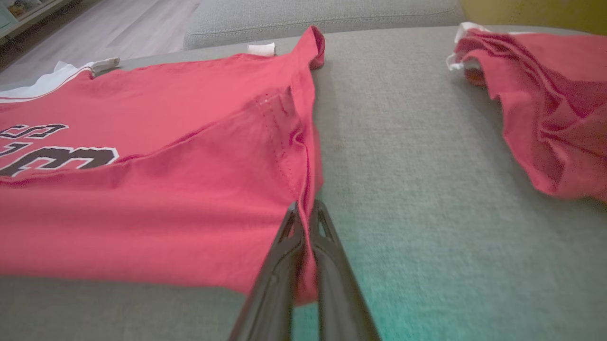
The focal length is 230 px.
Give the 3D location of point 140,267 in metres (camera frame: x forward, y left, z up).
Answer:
(0.116, 0.083, -0.040)

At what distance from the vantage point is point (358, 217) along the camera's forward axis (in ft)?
0.424

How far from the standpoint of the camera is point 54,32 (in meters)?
1.653

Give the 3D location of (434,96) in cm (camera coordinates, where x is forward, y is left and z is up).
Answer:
(18.0, -10.2, 7.2)

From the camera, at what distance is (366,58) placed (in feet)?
0.744

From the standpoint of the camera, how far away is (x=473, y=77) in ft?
0.598

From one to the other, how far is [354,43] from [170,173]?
23.5cm

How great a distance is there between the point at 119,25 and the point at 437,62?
2137 millimetres

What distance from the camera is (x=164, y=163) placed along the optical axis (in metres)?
0.140

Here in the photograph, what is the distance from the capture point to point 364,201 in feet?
0.438

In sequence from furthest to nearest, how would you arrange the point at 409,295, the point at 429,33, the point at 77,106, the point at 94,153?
the point at 429,33
the point at 77,106
the point at 94,153
the point at 409,295

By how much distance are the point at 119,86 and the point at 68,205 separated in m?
0.152

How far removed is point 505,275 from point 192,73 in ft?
0.926

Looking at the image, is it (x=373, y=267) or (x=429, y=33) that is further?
(x=429, y=33)

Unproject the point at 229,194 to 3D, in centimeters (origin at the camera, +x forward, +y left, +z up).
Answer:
(12.9, 4.1, -0.3)

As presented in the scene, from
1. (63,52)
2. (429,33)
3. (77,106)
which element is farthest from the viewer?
(63,52)

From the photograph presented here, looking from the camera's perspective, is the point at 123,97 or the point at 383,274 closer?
the point at 383,274

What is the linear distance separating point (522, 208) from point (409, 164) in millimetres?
64

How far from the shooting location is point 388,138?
158 mm

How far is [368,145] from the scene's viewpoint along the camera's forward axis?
0.512ft

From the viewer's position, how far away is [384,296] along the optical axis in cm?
10.8

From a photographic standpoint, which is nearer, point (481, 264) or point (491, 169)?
point (481, 264)

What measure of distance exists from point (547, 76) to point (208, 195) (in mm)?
189
